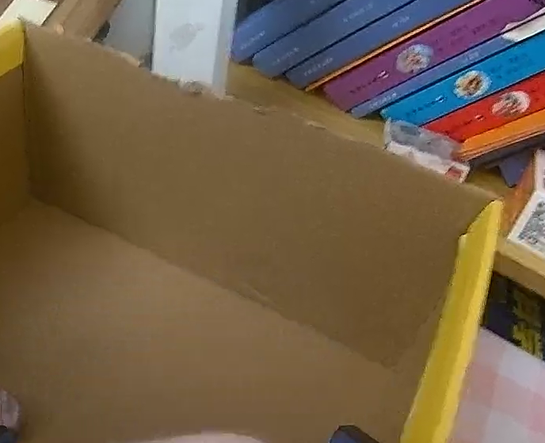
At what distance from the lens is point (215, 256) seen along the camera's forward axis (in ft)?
0.977

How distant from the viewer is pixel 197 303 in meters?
0.298

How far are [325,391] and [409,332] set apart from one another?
0.162ft

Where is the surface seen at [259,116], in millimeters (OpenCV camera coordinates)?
(-5, -43, 241)

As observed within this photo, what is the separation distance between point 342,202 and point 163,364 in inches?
4.40

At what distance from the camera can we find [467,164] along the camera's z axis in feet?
1.160

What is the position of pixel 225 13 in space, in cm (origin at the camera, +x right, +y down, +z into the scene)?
(-2.1, -10.9, 29.5)

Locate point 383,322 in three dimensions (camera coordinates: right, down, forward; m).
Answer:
(0.053, 0.047, 0.276)

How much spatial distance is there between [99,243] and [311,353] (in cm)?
12.9

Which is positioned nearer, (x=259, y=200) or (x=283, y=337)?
(x=259, y=200)

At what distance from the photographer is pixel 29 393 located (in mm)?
242

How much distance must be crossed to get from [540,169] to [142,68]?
0.229 m

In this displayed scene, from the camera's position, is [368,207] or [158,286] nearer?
[368,207]

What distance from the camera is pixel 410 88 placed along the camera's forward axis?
363 millimetres

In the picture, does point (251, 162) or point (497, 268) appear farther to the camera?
point (497, 268)

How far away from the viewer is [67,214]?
325mm

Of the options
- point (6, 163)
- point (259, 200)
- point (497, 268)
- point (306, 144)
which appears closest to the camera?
point (306, 144)

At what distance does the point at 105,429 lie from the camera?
9.42 inches

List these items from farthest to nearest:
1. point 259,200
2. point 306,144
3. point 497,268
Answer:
point 497,268
point 259,200
point 306,144

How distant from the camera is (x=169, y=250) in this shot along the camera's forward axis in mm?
309

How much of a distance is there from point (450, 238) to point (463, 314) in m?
0.063

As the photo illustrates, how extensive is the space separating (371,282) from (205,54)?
147mm

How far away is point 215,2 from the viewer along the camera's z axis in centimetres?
28.8
